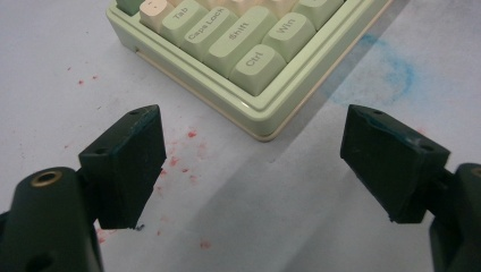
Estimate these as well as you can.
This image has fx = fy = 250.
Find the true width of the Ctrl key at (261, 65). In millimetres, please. 22 millimetres
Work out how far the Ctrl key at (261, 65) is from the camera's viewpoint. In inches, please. 4.3 inches
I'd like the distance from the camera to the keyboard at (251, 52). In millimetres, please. 115 millimetres
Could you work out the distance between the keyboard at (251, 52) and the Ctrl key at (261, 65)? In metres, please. 0.010 metres
